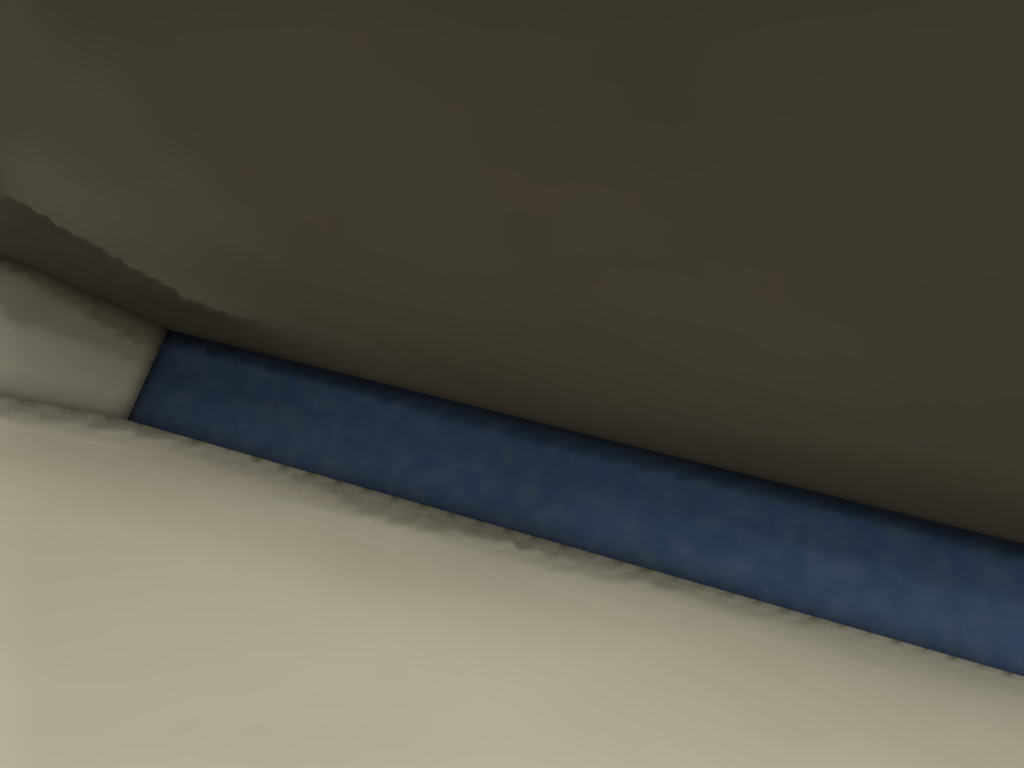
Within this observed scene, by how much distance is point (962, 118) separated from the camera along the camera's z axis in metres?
0.133

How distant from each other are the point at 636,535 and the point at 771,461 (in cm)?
26.6

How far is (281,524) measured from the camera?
342 mm

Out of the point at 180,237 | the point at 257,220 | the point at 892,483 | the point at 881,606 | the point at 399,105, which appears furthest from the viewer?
the point at 881,606

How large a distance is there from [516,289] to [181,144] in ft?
0.683

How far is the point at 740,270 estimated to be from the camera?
233 mm

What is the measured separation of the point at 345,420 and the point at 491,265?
699 millimetres

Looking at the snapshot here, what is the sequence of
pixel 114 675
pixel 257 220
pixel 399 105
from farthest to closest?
pixel 257 220 → pixel 399 105 → pixel 114 675

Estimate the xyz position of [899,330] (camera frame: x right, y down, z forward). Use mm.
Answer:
(205, -28, 247)

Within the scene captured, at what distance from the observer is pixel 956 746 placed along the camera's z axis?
9.74 inches

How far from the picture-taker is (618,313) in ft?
1.046

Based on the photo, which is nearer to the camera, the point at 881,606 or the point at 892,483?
the point at 892,483

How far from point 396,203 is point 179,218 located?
0.735 ft

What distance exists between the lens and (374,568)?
28.7 cm

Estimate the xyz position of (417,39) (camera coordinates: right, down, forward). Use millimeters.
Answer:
(-31, -114, 154)

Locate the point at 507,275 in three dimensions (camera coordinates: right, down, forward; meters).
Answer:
(-0.003, -0.072, 0.307)

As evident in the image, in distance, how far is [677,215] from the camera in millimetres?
205

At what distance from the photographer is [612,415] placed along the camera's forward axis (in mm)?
642

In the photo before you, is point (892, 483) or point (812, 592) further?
point (812, 592)

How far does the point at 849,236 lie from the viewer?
19.0 centimetres

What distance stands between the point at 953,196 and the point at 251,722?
26.0 centimetres

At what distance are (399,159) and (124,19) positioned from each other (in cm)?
11.0

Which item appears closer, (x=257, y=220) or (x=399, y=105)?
(x=399, y=105)
